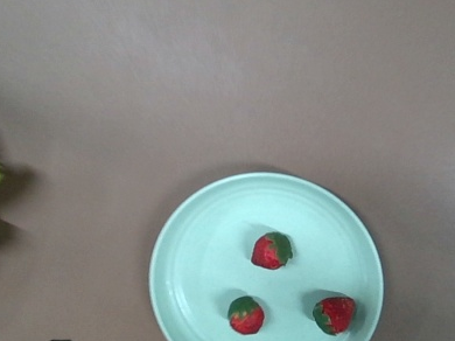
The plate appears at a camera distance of 411 millimetres.
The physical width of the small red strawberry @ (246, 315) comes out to 30 millimetres.
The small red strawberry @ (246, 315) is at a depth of 390 millimetres.
